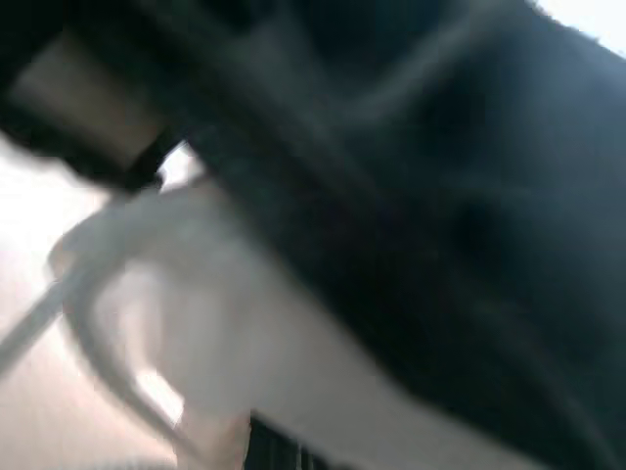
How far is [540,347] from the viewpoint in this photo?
0.08 metres

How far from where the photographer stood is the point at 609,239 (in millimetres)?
70

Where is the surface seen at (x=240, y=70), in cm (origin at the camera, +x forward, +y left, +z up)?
(7.4, 1.3, 3.1)

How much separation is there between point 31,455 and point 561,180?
18.3cm

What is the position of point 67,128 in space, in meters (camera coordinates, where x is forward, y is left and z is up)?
(0.077, 0.049, 0.021)

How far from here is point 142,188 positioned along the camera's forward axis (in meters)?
0.10

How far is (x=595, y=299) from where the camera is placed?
7.1 centimetres

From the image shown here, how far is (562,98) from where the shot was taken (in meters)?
0.07

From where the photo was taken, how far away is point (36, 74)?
70 mm

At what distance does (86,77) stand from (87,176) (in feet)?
0.08

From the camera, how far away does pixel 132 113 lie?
0.261 ft

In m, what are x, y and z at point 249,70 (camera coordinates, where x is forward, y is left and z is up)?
(0.074, 0.011, 0.031)

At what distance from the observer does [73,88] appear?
0.07 metres

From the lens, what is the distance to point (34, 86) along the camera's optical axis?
7.1cm
